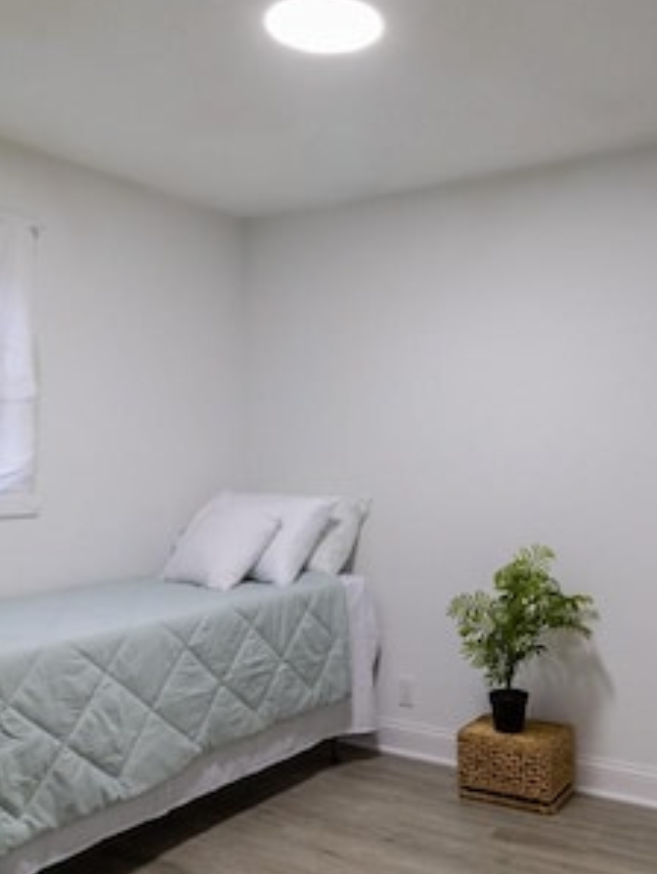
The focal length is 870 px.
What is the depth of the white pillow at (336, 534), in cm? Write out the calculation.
Edge pixels: (360, 499), (325, 574)
Actual size ≈ 35.0 cm
Size in pixels = √((360 − 325)² + (574 − 499)²) = 83 px
Distance from the camera = focal length × actual size ÷ size in pixels = 870 × 35.0 ÷ 83 = 366.9 cm
